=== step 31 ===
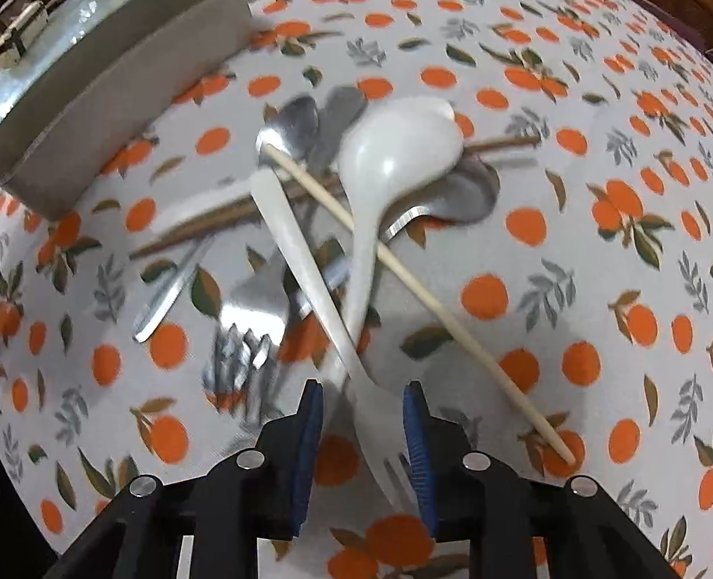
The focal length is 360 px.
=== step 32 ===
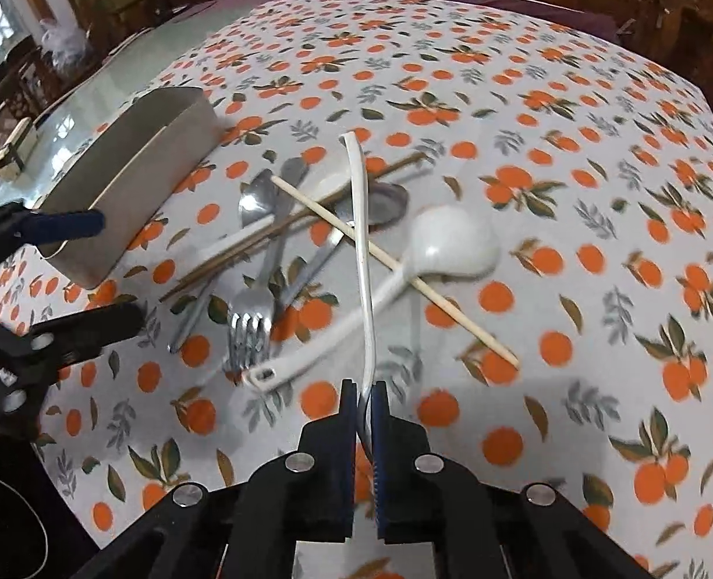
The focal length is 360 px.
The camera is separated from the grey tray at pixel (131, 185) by 24.6cm.
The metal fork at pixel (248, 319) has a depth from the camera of 20.5cm.
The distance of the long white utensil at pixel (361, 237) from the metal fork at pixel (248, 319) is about 10.6cm.
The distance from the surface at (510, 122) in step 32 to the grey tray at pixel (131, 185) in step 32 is 32.4cm.
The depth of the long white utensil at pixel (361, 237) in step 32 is 13.0cm.
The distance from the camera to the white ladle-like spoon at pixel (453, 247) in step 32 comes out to 19.9cm.
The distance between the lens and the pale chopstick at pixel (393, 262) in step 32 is 21.3cm.
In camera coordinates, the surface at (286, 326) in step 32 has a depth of 20.7cm.
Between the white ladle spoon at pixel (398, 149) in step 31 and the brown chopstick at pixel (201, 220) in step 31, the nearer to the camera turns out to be the white ladle spoon.
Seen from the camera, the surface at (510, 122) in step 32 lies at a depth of 26.7cm.
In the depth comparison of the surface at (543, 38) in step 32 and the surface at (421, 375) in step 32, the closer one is the surface at (421, 375) in step 32.
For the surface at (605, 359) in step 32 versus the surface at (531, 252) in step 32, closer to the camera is the surface at (605, 359) in step 32.
